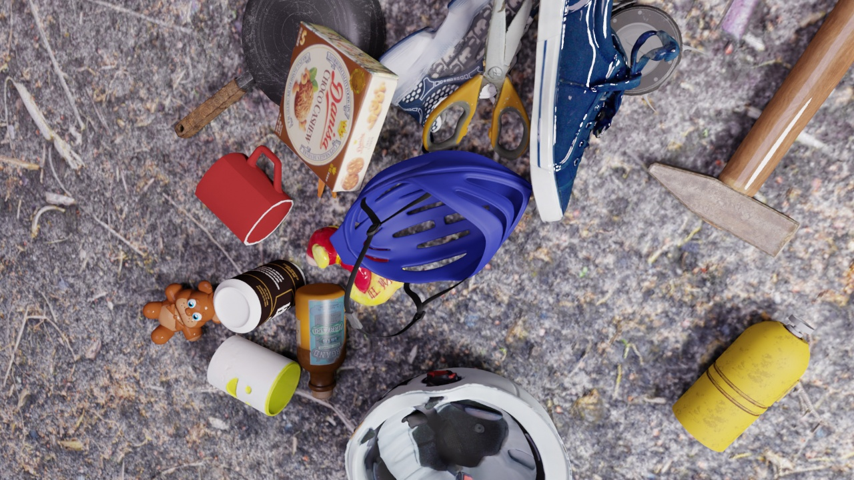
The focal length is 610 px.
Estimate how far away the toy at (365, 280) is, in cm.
80.6
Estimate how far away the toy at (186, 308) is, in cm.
91.8
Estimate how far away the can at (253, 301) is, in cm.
82.5
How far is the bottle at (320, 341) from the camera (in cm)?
84.6
